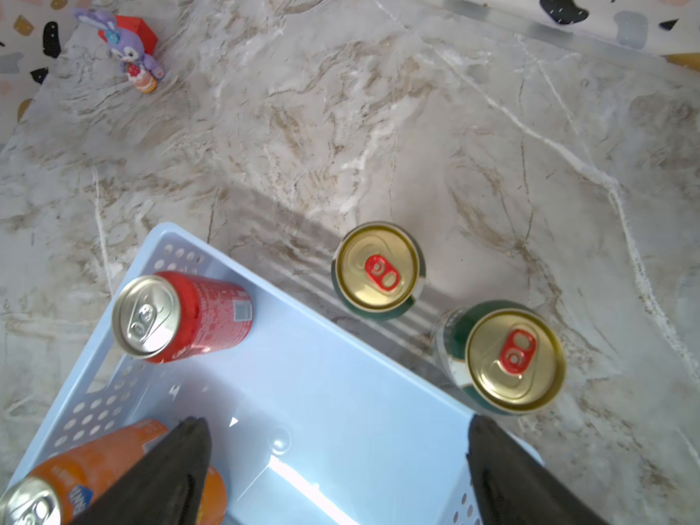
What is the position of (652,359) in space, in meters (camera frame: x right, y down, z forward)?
(0.257, 0.077, 0.273)

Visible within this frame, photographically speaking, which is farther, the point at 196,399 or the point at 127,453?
the point at 196,399

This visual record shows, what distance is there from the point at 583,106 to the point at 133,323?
1.444 ft

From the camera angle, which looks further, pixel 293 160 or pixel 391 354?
pixel 293 160

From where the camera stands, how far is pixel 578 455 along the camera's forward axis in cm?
27.0

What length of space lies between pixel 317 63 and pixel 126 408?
41.1cm

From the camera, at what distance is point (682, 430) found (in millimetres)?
263

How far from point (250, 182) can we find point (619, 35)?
0.409 metres

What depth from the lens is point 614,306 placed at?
11.11 inches

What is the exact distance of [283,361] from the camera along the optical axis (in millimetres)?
311

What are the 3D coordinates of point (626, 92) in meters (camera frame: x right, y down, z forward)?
(0.271, -0.156, 0.310)

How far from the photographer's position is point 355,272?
20.4 centimetres

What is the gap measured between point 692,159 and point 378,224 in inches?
12.39

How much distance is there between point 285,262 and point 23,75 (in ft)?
1.653

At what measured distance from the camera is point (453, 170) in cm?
31.9

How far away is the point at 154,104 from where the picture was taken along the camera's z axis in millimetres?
380

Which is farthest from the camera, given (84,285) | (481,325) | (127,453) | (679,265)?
(84,285)

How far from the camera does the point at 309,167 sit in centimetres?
34.0

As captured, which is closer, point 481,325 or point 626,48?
point 481,325

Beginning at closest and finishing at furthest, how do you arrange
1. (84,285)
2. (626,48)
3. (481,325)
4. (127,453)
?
1. (481,325)
2. (127,453)
3. (626,48)
4. (84,285)

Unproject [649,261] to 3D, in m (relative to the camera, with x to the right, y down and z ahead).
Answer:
(0.266, -0.001, 0.284)

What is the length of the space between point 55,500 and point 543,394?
321 millimetres

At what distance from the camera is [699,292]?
0.905 feet
